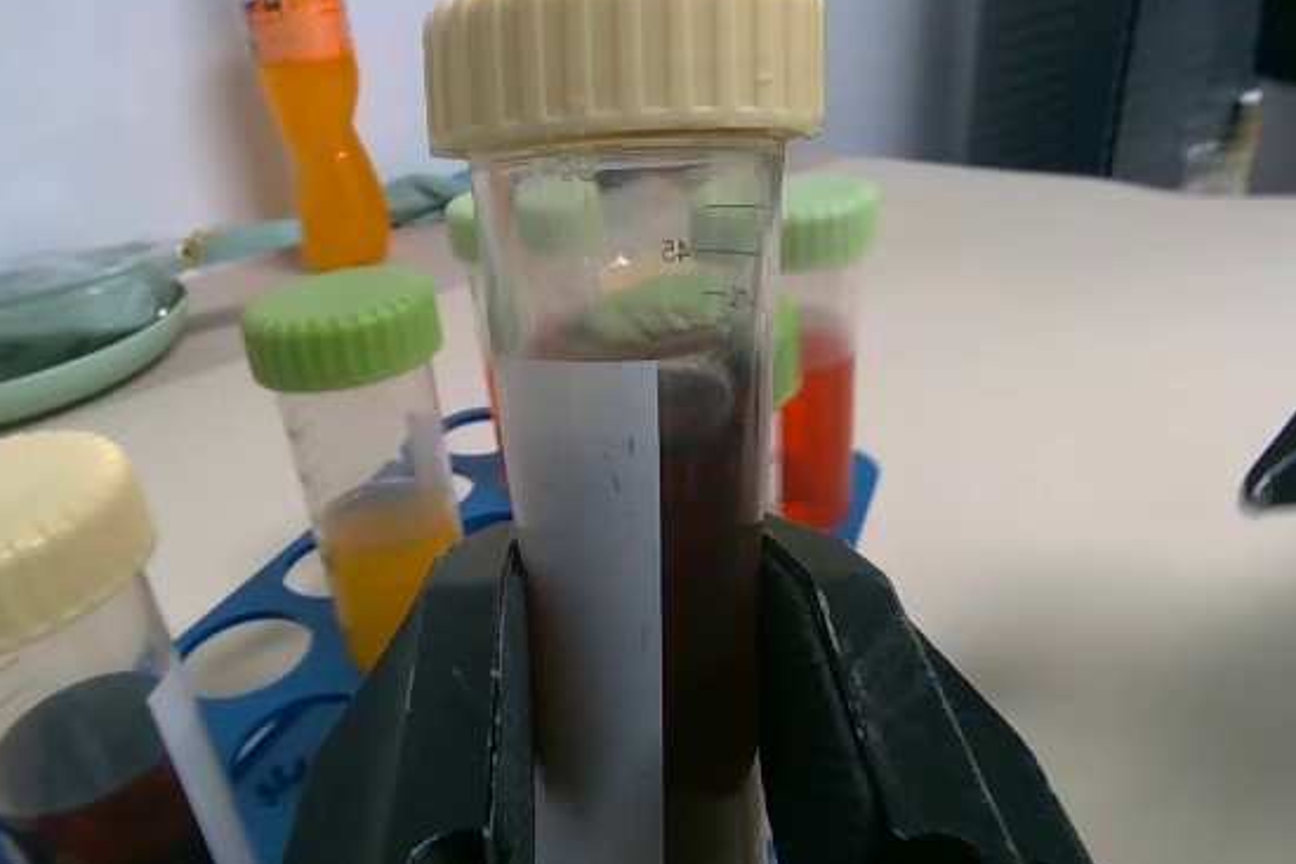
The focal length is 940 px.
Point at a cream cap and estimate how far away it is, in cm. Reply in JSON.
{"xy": [623, 52], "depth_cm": 6.8}
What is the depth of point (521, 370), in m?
0.080
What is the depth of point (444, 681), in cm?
6.8
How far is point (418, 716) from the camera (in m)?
0.065
